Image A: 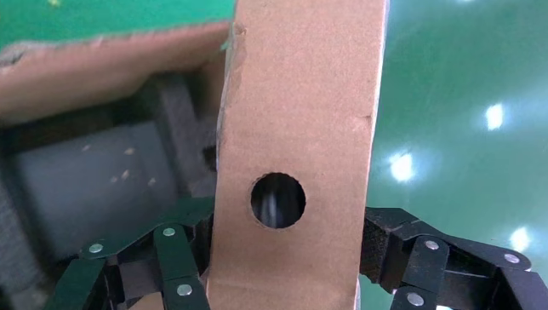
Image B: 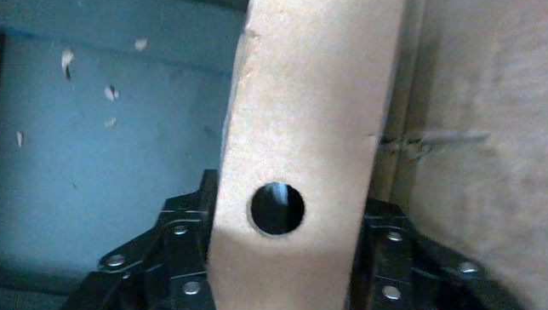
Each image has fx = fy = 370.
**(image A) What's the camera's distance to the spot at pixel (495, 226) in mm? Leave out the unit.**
850

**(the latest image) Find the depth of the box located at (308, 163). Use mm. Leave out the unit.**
121

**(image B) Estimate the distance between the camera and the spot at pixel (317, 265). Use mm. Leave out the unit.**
121

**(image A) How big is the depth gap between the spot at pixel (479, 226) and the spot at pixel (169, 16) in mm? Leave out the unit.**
264

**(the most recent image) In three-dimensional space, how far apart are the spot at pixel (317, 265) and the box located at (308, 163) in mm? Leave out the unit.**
33

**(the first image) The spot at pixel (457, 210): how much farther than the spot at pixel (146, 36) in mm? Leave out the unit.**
450

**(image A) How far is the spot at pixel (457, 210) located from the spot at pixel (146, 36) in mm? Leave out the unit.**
724

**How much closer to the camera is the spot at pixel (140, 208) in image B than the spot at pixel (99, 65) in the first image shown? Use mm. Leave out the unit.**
144

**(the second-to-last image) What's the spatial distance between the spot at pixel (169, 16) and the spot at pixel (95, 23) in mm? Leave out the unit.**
107

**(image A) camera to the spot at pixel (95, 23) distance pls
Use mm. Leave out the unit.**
526

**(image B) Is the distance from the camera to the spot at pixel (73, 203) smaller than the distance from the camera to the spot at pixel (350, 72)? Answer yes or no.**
No.

